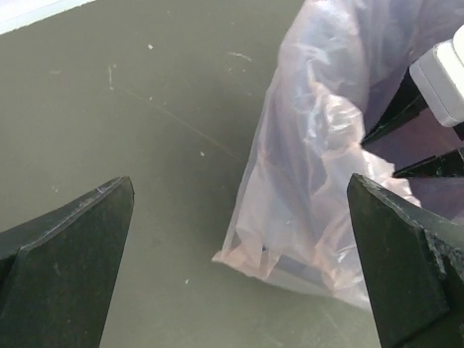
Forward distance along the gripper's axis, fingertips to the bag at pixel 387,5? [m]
0.193 m.
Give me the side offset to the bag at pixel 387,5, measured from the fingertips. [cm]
Right: 11.7 cm.
